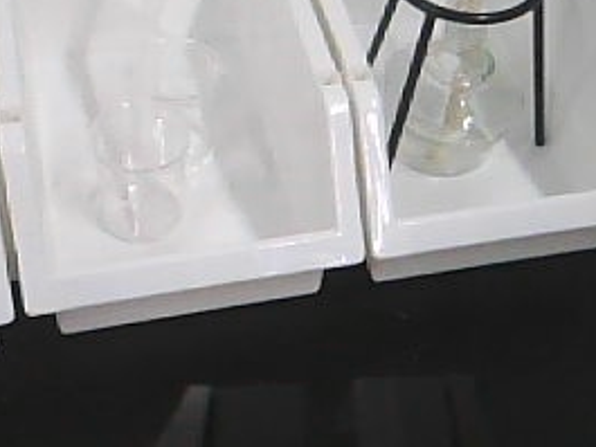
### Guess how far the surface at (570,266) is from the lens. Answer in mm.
583 mm

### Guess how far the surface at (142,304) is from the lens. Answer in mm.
527 mm

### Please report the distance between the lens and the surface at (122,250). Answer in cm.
56.6 cm

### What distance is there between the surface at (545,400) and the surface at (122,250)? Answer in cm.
22.2 cm

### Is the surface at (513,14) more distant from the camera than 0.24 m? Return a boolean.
true

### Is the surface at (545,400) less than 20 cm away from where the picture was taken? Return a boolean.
false

